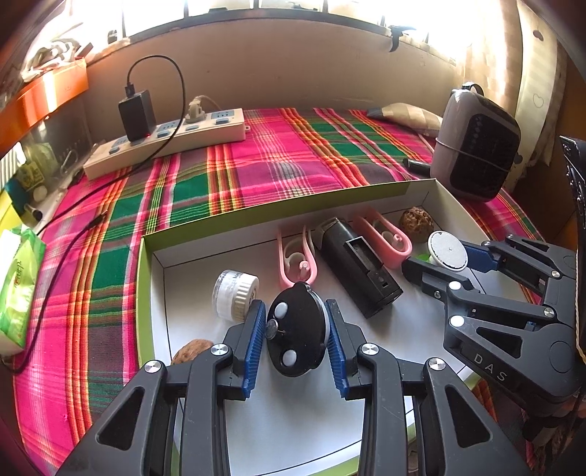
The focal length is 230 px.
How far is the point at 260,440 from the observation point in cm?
8.3

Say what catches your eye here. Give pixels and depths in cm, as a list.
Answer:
- white jar (235, 293): 10.7 cm
- black case (360, 267): 12.7 cm
- black oval gadget (296, 329): 10.1 cm
- box (145, 278): 10.6 cm

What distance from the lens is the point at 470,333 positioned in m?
0.071

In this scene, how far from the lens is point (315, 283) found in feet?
0.466

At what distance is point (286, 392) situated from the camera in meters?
0.101

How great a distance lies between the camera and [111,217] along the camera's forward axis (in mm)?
174

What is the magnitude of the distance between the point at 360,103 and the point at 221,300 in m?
0.532

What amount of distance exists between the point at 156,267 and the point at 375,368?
13.2 centimetres

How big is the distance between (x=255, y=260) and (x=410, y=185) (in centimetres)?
13.7

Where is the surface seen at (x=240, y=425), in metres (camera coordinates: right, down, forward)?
(-0.027, 0.090, 0.087)

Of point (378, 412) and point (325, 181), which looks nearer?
point (378, 412)

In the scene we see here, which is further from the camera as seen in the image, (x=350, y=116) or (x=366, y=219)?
(x=350, y=116)

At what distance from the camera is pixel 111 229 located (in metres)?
0.164

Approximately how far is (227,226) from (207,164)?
130 millimetres

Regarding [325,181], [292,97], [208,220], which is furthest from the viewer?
[292,97]

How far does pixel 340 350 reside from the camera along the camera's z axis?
0.078 meters

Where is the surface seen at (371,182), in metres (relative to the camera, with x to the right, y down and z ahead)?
(0.082, -0.070, 0.220)

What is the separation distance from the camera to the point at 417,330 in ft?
0.406
